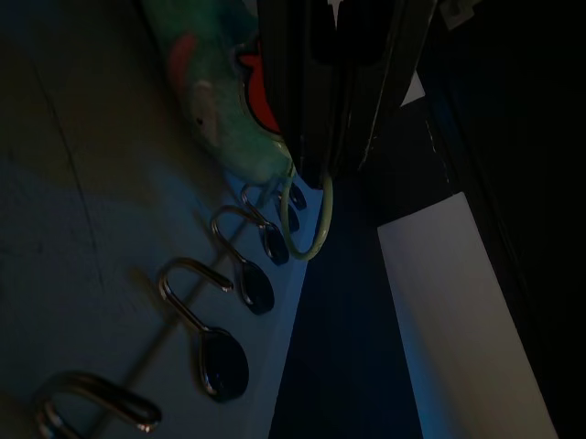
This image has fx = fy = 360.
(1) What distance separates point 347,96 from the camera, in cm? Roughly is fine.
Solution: 8 centimetres from the camera.
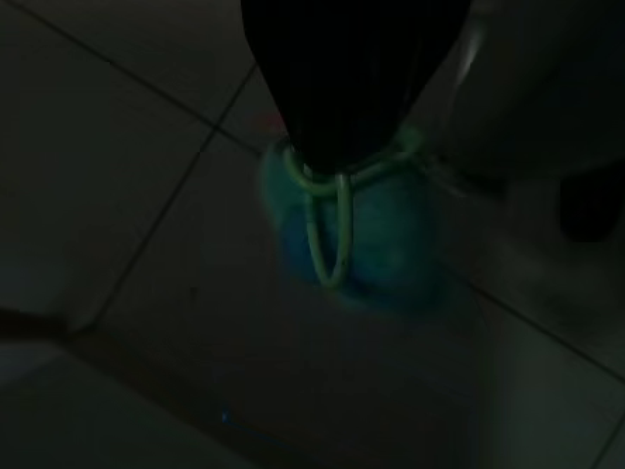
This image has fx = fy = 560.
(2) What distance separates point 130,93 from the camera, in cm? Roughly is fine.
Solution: 63 centimetres from the camera.
